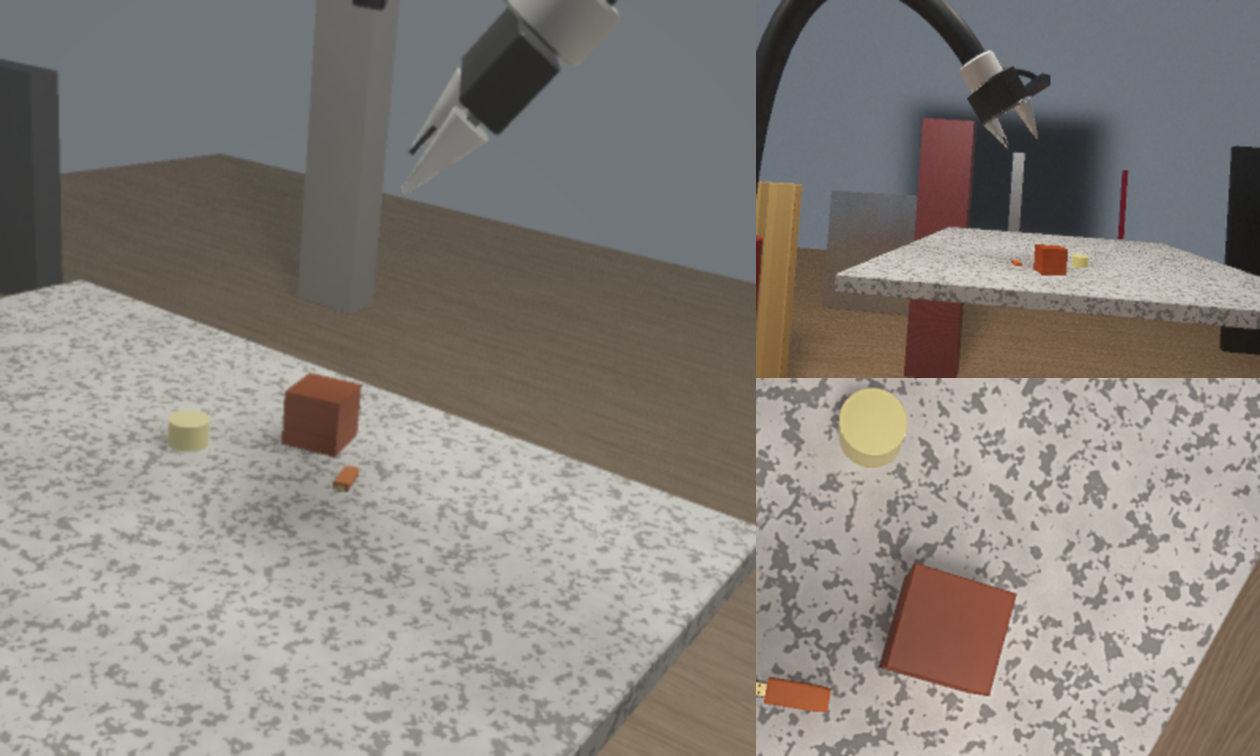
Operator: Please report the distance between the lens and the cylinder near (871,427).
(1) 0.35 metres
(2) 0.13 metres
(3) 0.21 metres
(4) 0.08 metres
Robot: 1
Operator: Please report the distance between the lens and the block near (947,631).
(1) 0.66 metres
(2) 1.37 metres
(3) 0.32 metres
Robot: 3
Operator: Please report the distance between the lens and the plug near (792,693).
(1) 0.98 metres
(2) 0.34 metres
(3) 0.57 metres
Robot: 2
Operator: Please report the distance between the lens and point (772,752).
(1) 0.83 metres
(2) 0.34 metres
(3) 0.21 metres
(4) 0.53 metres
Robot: 2
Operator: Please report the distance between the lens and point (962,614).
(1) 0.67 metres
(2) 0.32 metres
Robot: 2
